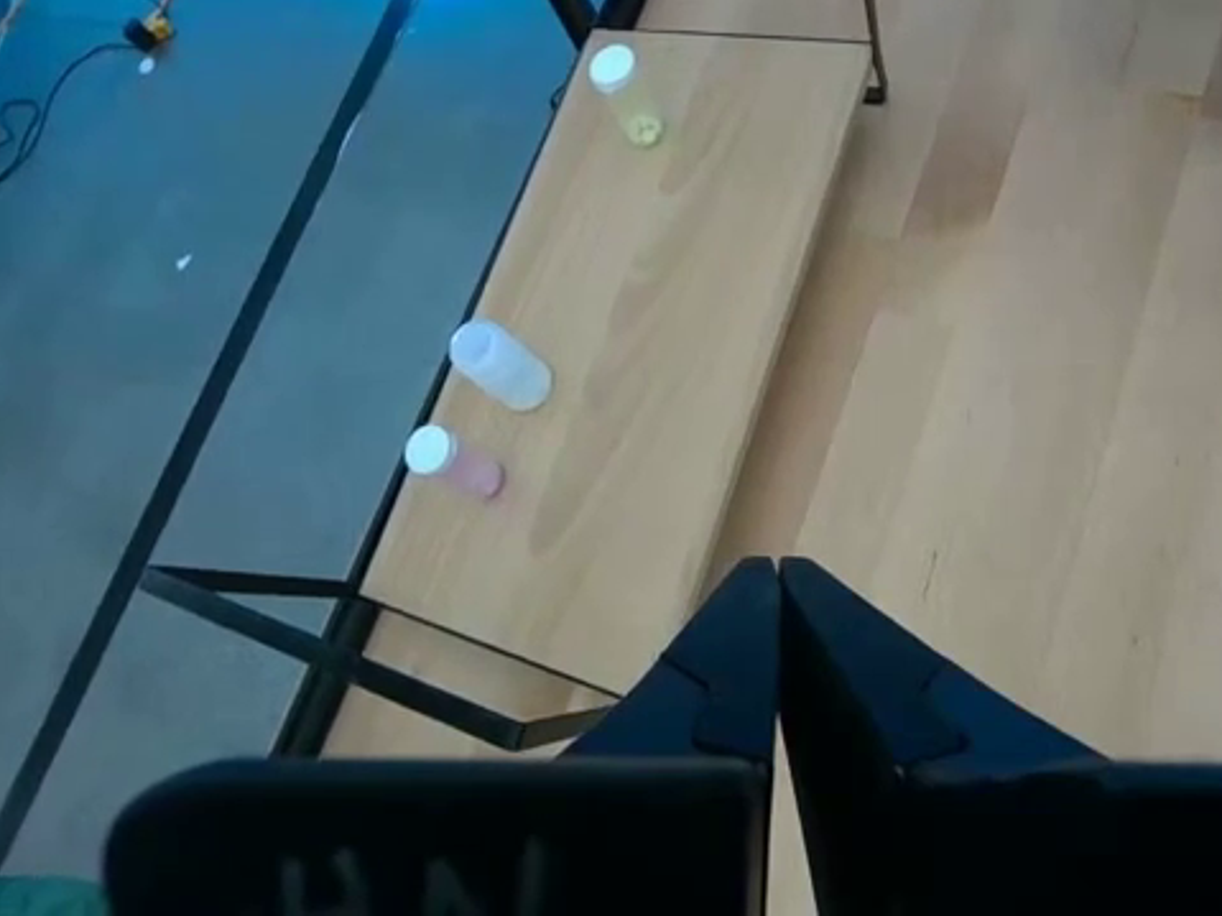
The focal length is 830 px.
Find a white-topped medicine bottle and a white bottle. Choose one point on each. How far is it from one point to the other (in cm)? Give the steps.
White-topped medicine bottle: pixel (613, 70), depth ~ 46.7 cm
White bottle: pixel (493, 358), depth ~ 44.3 cm
Difference across the image ~ 17.8 cm
Depth difference = 46.7 - 44.3 = 2.4 cm
Straight-line distance = sqrt(difference across the image**2 + depth difference**2) = sqrt(17.8**2 + 2.4**2) = 18.0 cm
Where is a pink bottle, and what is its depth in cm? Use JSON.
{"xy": [437, 455], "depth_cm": 42.9}
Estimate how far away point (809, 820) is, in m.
0.087
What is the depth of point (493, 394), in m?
0.470
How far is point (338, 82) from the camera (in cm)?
202.8
